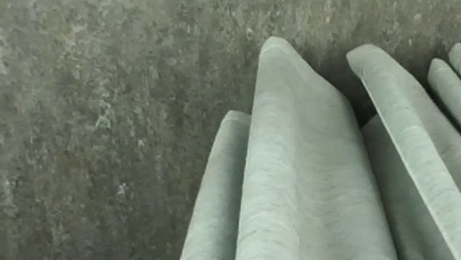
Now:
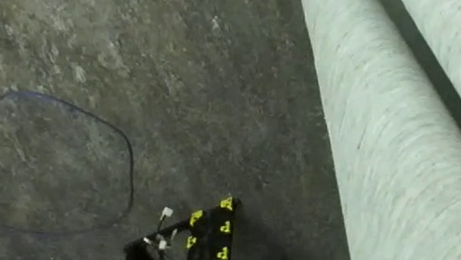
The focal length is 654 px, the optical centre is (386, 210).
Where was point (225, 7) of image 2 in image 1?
[135, 177]
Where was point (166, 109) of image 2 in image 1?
[44, 256]
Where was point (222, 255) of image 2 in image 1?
out of view
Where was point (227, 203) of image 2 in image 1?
out of view
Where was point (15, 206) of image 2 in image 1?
out of view
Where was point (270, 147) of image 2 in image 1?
out of view
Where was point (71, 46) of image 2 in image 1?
out of view
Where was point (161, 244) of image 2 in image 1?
out of view
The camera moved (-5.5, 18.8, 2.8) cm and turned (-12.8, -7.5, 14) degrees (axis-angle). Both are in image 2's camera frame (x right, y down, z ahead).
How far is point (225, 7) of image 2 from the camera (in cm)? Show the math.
Match in image 1: (135, 177)
Lens distortion: small
Corrected for the turn = (135, 177) rotated by (12.8, 7.5, -14) degrees = (205, 84)
Shift in y = 84 - 7 = 77 px
Pixels from centre = 84 - 210 = -126 px
Depth = (focal length × move down - pixels from centre × move ahead) / shift = (654 × 18.8 - (-126) × 2.8) / 77 = (12295.2 - (-352.8)) / 77 = 12648 / 77 = 164.3 cm
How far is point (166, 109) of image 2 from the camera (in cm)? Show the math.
Match in image 1: (44, 256)
Lens distortion: small
Corrected for the turn = (44, 256) rotated by (12.8, 7.5, -14) degrees = (150, 179)
Shift in y = 179 - 109 = 70 px
Pixels from centre = 179 - 210 = -31 px
Depth = (focal length × move down - pixels from centre × move ahead) / shift = (654 × 18.8 - (-31) × 2.8) / 70 = (12295.2 - (-86.8)) / 70 = 12382 / 70 = 176.9 cm
